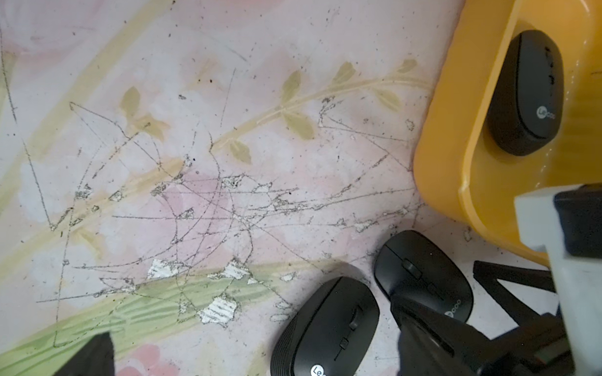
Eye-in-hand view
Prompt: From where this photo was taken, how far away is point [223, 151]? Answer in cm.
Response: 23.2 cm.

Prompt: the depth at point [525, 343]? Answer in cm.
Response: 20.0 cm.

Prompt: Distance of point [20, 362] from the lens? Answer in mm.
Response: 201 mm.

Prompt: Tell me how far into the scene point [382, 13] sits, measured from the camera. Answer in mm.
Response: 265 mm.

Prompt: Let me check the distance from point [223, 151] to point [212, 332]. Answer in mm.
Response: 126 mm.

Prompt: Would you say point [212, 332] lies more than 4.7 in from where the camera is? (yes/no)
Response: Yes.

